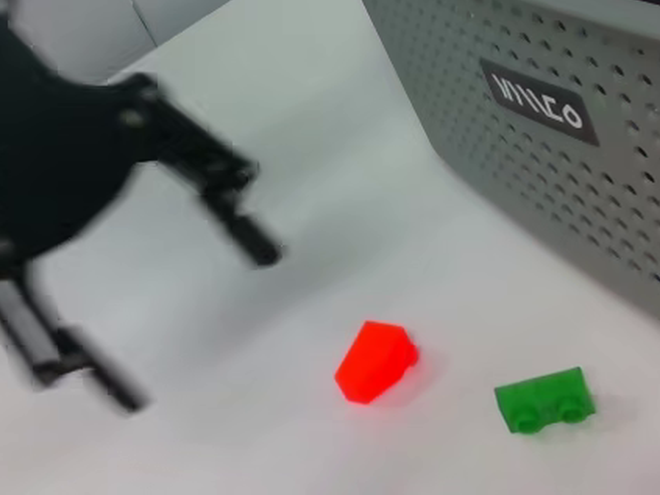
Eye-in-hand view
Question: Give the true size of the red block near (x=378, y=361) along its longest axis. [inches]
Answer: 1.5

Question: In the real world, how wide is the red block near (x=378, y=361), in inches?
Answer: 0.9

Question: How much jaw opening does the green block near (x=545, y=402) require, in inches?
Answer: 0.7

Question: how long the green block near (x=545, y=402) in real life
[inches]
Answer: 1.2

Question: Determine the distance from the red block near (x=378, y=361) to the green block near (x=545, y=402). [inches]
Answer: 2.8

